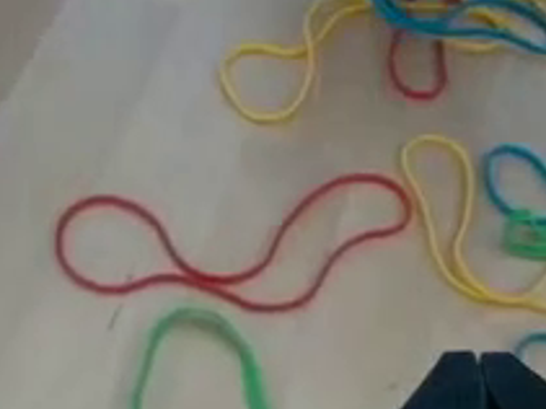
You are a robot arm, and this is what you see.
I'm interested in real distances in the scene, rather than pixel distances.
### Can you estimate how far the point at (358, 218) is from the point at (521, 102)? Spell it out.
one hundred three millimetres

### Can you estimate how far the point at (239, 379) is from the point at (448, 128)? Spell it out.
one hundred forty-six millimetres

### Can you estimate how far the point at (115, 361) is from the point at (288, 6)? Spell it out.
one hundred eighty-two millimetres

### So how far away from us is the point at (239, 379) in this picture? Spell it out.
two hundred ninety-five millimetres

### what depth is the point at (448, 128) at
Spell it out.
three hundred sixty-two millimetres

